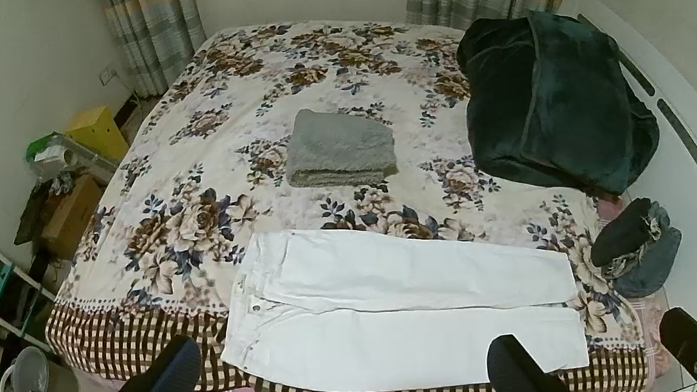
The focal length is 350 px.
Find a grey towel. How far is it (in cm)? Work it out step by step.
Position in the image: (331, 147)
Endpoints: (287, 147), (393, 147)
Span in pixels = 393 - 287 = 106 px
True span: about 31.3 cm
Depth = focal length * true span / span in pixels = 350 * 31.3 / 106 = 103.3 cm
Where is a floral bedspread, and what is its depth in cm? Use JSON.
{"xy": [198, 180], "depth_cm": 107.0}
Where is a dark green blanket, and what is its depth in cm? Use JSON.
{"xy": [555, 114], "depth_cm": 90.5}
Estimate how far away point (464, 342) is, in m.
0.761
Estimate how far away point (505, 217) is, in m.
0.965
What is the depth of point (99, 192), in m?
1.652
